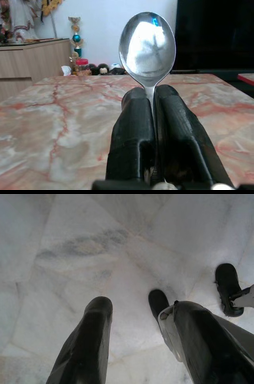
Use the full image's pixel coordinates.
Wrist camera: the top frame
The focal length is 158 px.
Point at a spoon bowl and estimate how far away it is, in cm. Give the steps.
Location: (147, 45)
Opposite edges: (119, 45), (171, 69)
Size in the image = sqrt((171 - 119)^2 + (69 - 45)^2) = 57 px
Physical size: about 4.1 cm
Depth = focal length * physical size / size in the image = 158 * 4.1 / 57 = 11.4 cm
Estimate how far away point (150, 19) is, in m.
0.114
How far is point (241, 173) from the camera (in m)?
0.263
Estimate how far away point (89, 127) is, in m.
0.402
